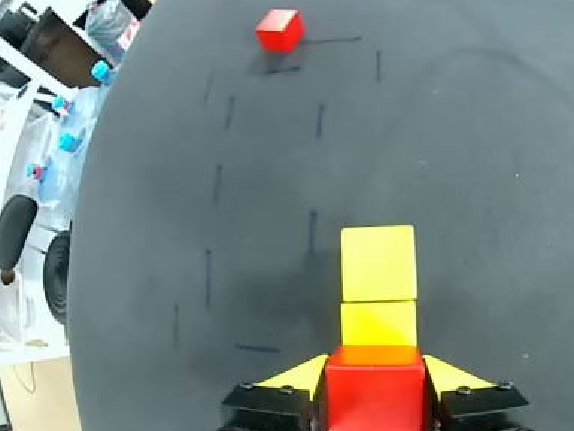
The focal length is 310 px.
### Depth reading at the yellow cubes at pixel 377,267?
12.1 cm

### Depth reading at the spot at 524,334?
16.2 cm

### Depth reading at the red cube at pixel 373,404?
8.8 cm

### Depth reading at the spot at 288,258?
22.7 cm

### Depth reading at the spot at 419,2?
25.1 cm

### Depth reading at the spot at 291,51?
27.3 cm

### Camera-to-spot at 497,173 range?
19.3 cm

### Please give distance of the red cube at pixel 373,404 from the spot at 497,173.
19.1 cm

